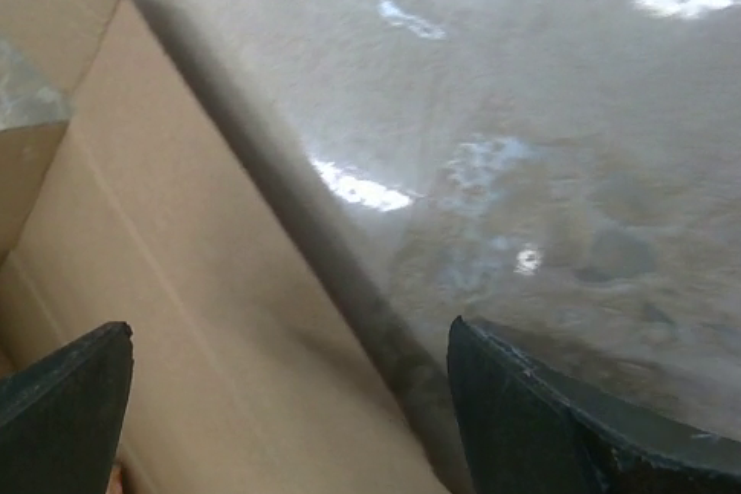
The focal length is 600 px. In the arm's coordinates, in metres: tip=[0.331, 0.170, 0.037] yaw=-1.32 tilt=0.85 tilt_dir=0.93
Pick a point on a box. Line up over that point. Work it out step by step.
Box: pixel (286, 488)
Where the gripper would land: (332, 307)
Gap right in the image ≈ -0.021 m
Gap up in the image ≈ -0.070 m
Image right, in the arm's axes = (cos(yaw), sin(yaw)) = (cos(-1.32), sin(-1.32)) = (0.248, -0.969)
Image up, in the arm's axes = (-sin(yaw), cos(yaw)) = (0.969, 0.248)
Move = gap right * image right + gap up * image up = -0.021 * (0.248, -0.969) + (-0.070) * (0.969, 0.248) = (-0.073, 0.003) m
Goal = tip + move = (0.331, 0.170) + (-0.073, 0.003) = (0.258, 0.173) m
Length of the move = sqrt((-0.073)^2 + 0.003^2) = 0.073 m
Lined up before the move (within 0.02 m)? 0.073 >= 0.02, so no
